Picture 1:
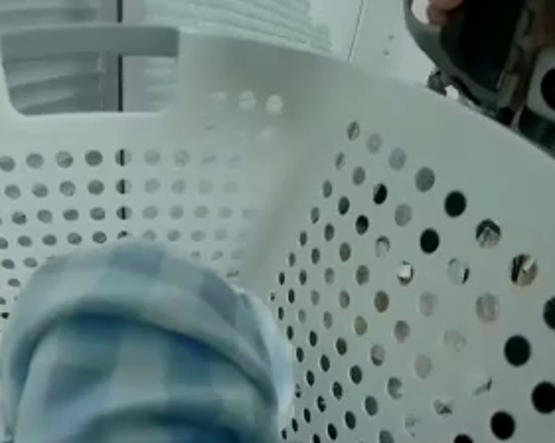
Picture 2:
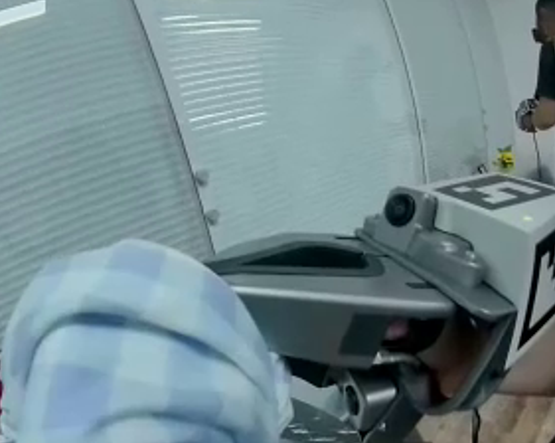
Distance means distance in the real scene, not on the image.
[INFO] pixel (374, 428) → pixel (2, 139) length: 68.9 cm
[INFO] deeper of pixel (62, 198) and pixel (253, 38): Pixel (253, 38)
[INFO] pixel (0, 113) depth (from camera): 41.4 cm
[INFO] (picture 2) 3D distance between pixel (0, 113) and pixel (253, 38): 64.2 cm
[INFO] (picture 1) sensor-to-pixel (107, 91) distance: 30.0 cm
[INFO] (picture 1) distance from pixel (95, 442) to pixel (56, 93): 34.1 cm
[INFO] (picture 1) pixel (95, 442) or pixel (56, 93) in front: Pixel (95, 442)
